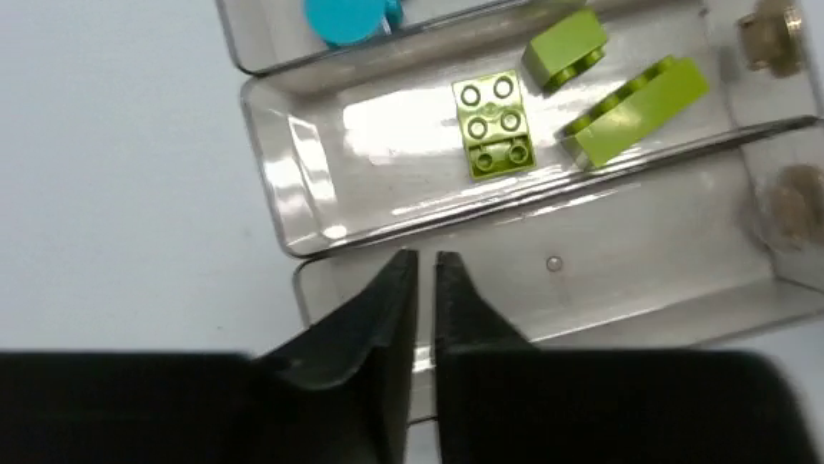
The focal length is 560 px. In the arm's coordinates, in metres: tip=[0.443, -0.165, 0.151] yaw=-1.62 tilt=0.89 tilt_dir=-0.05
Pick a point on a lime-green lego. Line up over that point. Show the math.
Lime-green lego: pixel (655, 95)
Spot straight below the gripper: (426, 263)
Offset right in the image ≈ 0.098 m
Offset up in the image ≈ 0.065 m
Image right, in the arm's axes = (cos(yaw), sin(yaw)) = (cos(-1.62), sin(-1.62)) = (-0.049, -0.999)
Image up, in the arm's axes = (-sin(yaw), cos(yaw)) = (0.999, -0.049)
Move = offset right · image right + offset up · image up = 0.098 · (-0.049, -0.999) + 0.065 · (0.999, -0.049) = (0.060, -0.101) m
New position = tip + move = (0.443, -0.165) + (0.060, -0.101) = (0.503, -0.266) m
Distance to move = √(0.060² + (-0.101)²) = 0.117 m
Lined up already (within 0.02 m)? 0.117 ≥ 0.02, so no
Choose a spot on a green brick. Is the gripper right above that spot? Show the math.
Green brick: pixel (567, 50)
Spot straight below the gripper: (426, 263)
Offset right in the image ≈ 0.058 m
Offset up in the image ≈ 0.085 m
Image right, in the arm's axes = (cos(yaw), sin(yaw)) = (cos(-1.62), sin(-1.62)) = (-0.049, -0.999)
Image up, in the arm's axes = (-sin(yaw), cos(yaw)) = (0.999, -0.049)
Move = offset right · image right + offset up · image up = 0.058 · (-0.049, -0.999) + 0.085 · (0.999, -0.049) = (0.082, -0.062) m
New position = tip + move = (0.443, -0.165) + (0.082, -0.062) = (0.525, -0.227) m
Distance to move = √(0.082² + (-0.062)²) = 0.103 m
Lined up (within 0.02 m)? 0.103 ≥ 0.02, so no
